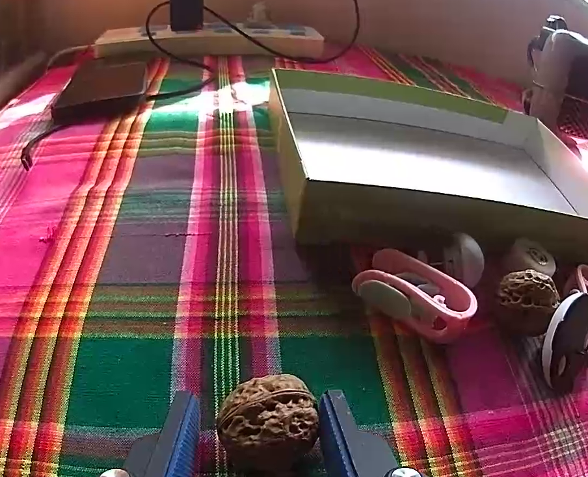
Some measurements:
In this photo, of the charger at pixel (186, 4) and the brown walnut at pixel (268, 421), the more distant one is the charger.
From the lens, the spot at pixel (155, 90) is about 0.311m away.
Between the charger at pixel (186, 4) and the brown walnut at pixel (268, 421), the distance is 0.437m.
